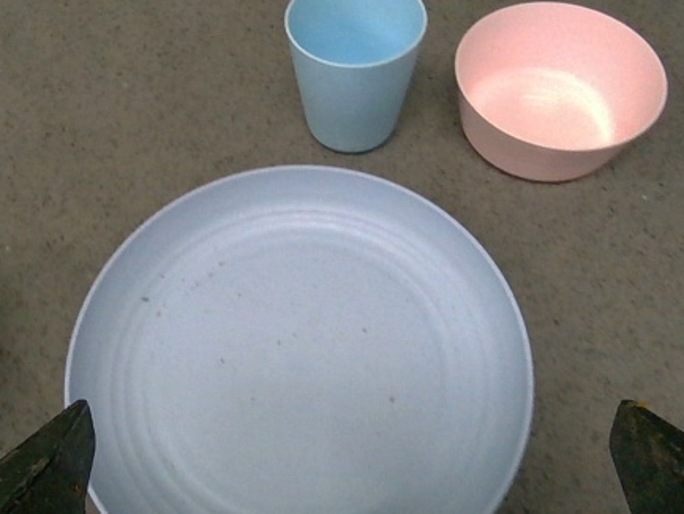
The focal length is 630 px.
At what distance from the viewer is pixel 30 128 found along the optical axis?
16.37 inches

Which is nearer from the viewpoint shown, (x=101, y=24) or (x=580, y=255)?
(x=580, y=255)

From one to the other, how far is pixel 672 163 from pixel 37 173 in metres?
0.399

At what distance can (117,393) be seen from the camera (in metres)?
0.305

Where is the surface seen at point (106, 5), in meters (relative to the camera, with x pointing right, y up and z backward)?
(-0.184, 0.197, -0.482)

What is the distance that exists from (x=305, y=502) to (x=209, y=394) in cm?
7.1

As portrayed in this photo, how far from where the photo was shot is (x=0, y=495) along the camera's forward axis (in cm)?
7.1

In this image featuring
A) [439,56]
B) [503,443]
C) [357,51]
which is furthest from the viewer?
[439,56]

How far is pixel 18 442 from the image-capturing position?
1.001 feet

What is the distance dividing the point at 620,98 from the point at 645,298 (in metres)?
0.129

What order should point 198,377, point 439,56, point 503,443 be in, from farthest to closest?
1. point 439,56
2. point 198,377
3. point 503,443

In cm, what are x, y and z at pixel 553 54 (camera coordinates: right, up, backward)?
(13.6, 13.1, -42.2)

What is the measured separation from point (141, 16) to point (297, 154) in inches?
7.42

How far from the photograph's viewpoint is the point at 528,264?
0.362 metres

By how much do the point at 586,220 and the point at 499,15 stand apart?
5.47 inches

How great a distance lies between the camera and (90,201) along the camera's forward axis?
0.383m

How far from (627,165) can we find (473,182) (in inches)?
3.78

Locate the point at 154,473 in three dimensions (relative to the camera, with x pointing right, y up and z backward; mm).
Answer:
(-90, -103, -290)

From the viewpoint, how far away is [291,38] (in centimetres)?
33.6

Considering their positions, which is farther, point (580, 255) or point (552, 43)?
point (552, 43)

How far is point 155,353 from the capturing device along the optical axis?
322mm

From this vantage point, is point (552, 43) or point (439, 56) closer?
point (552, 43)

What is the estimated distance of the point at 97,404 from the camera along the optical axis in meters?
0.296
